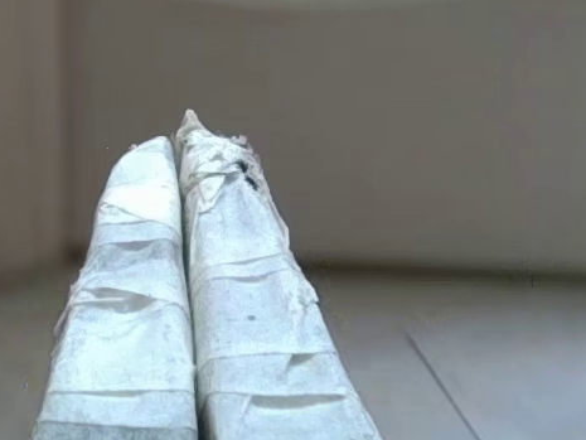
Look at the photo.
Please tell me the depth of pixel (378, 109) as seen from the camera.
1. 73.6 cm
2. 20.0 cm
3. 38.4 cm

1

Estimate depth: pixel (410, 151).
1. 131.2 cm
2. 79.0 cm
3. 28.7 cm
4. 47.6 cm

2

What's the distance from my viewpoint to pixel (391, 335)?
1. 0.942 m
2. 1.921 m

1

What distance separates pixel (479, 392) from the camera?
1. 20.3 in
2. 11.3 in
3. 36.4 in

3

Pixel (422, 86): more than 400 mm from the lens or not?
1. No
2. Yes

2

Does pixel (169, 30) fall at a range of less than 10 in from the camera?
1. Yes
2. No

2

